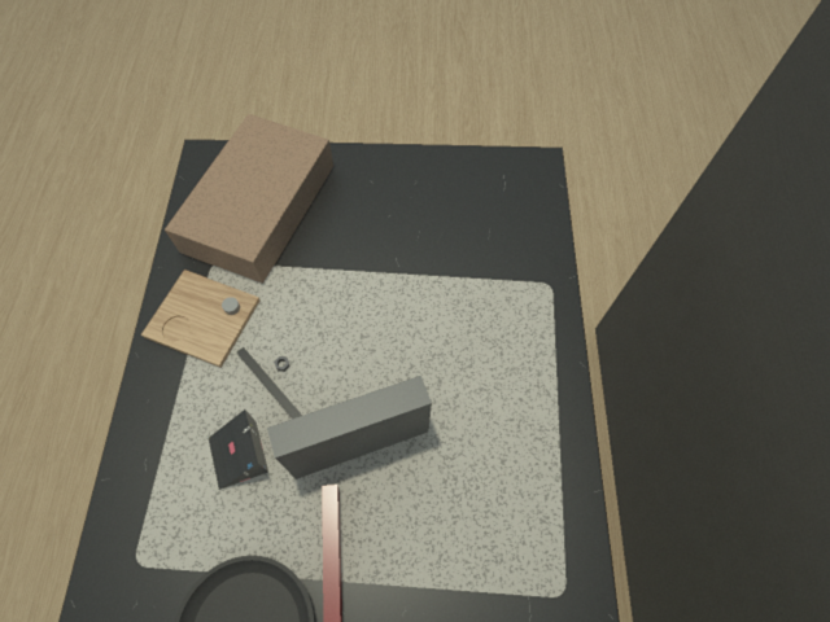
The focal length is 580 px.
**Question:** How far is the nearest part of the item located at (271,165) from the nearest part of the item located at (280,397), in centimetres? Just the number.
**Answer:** 9.3

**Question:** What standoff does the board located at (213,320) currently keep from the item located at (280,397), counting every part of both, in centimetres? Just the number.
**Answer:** 1.1

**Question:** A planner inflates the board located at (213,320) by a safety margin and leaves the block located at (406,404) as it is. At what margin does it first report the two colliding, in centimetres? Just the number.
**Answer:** 13.7

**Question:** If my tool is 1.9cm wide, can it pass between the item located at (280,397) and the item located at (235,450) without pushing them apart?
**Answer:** yes

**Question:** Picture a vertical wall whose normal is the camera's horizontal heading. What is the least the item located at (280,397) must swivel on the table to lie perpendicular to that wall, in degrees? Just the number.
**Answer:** 44

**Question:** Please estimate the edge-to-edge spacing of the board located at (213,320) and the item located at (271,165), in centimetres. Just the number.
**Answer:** 2.2

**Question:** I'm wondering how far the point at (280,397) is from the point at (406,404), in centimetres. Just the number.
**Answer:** 18.2

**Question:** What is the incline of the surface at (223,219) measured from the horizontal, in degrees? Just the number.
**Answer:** 0

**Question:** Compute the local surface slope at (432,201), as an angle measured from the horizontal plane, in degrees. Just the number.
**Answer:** 0

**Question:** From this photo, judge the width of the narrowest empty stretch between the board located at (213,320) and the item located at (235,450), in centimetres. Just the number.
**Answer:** 7.9

